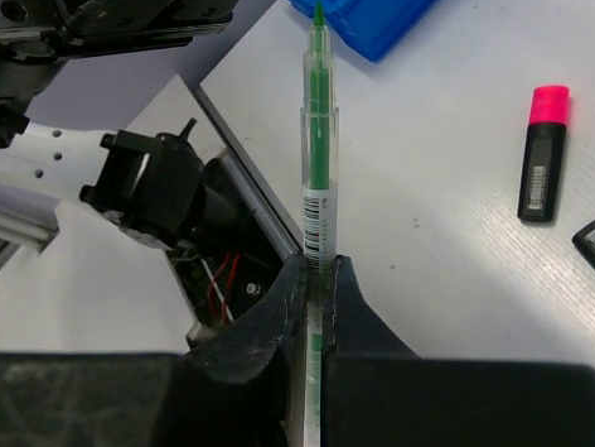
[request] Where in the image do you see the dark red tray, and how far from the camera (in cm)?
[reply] Not in view
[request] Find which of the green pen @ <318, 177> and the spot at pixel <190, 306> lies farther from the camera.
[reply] The spot at pixel <190, 306>
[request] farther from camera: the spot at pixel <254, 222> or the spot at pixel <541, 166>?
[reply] The spot at pixel <254, 222>
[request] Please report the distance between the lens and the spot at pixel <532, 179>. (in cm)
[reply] 33.6 centimeters
